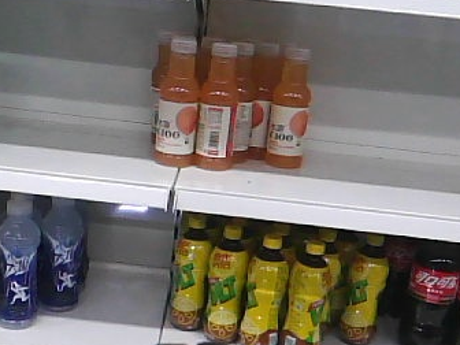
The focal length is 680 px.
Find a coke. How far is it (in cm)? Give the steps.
Pixel: (434, 275)
Edge pixels: (409, 293), (451, 302)
Apparent span = sqrt((451 - 409)^2 + (302 - 293)^2) = 43 px
Actual span: about 7.1 cm
Depth = focal length * actual span / apparent span = 680 * 7.1 / 43 = 112.3 cm
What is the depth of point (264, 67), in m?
1.154
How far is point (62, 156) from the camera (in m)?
1.083
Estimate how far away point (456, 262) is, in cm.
115.2
